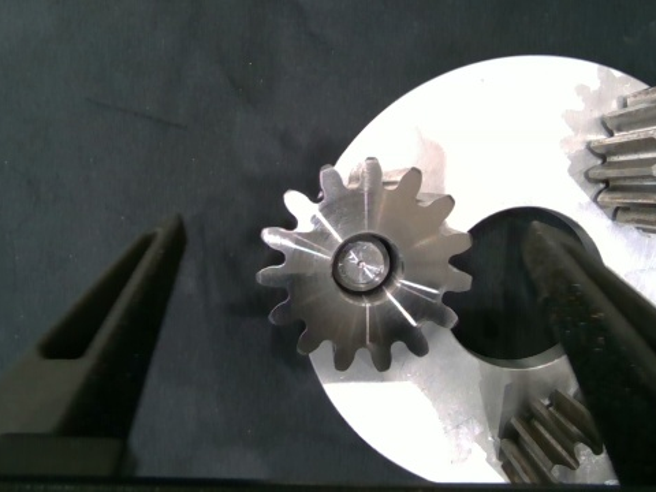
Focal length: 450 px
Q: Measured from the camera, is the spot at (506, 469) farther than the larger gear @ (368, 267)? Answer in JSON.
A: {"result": true}
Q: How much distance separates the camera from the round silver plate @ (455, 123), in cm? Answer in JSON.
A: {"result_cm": 12.8}
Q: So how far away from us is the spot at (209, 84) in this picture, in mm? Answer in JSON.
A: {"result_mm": 134}
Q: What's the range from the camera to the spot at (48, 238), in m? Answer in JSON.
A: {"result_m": 0.138}
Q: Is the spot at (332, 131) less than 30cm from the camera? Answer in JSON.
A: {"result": true}
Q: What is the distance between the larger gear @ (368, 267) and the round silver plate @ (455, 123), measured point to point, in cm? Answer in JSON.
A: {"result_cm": 5.1}
